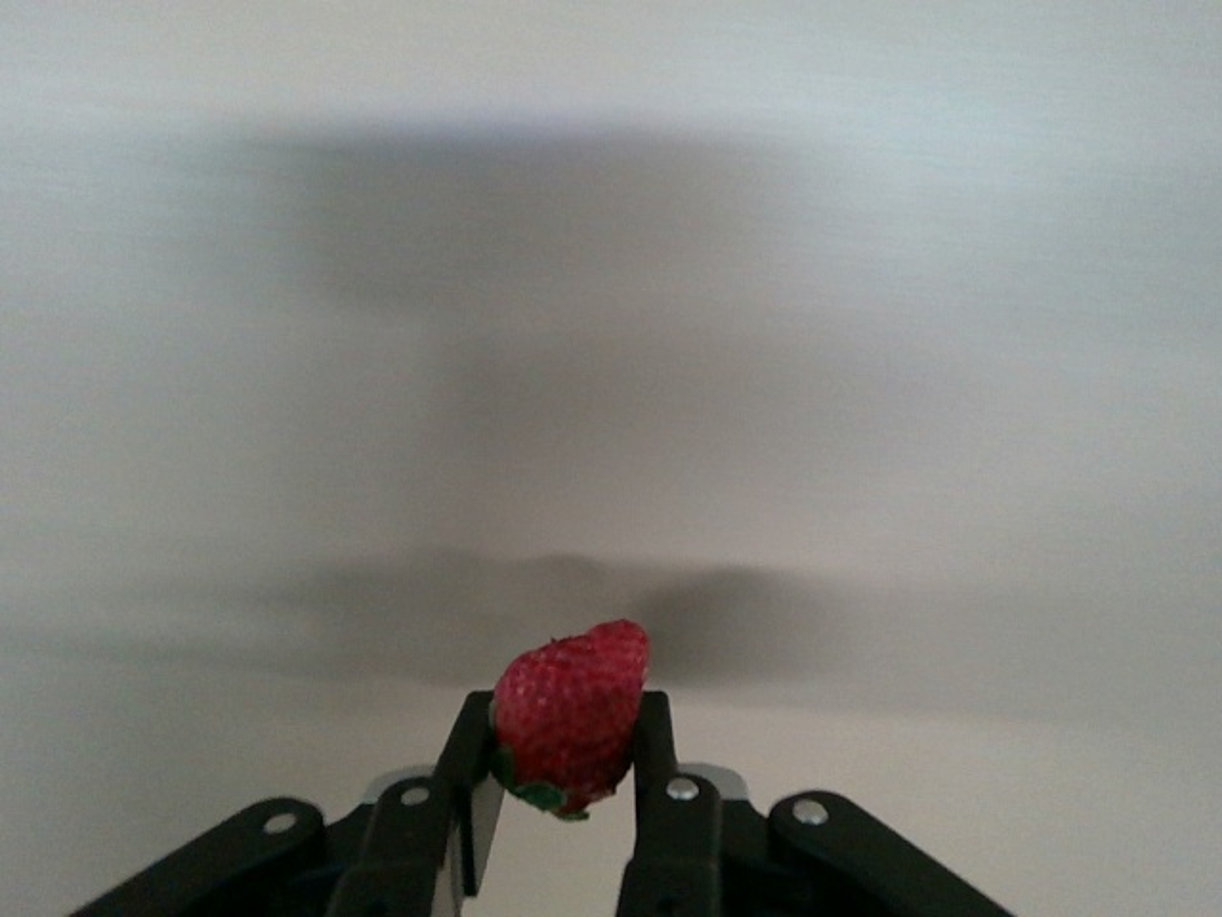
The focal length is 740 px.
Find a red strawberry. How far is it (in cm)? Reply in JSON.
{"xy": [566, 698], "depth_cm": 13.2}
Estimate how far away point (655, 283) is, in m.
0.15
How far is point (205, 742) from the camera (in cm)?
20.7
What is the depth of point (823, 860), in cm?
9.8
